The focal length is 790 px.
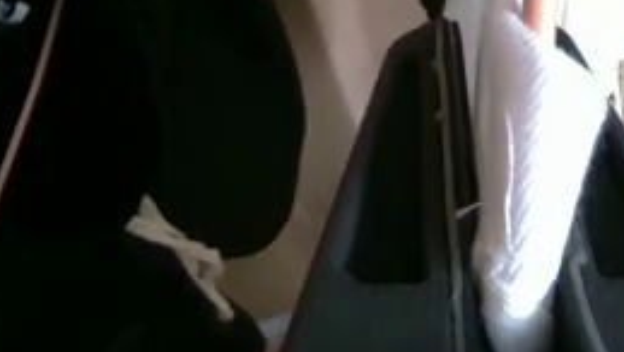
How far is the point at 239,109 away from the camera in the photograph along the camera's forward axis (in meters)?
0.67

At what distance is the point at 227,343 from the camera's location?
0.59 m

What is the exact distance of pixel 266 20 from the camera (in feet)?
2.24

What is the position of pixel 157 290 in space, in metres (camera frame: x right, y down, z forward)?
(-0.083, 0.062, 0.462)

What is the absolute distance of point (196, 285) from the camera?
1.715ft

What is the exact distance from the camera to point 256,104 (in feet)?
2.25

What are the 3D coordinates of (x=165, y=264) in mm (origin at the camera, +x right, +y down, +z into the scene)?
(-81, 48, 467)

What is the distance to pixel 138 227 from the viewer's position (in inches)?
16.68

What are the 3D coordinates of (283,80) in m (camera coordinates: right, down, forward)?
(-0.024, -0.088, 0.718)

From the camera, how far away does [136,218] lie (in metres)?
0.42

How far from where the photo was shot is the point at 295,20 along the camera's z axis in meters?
0.88

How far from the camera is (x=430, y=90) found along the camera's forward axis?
11.4 cm
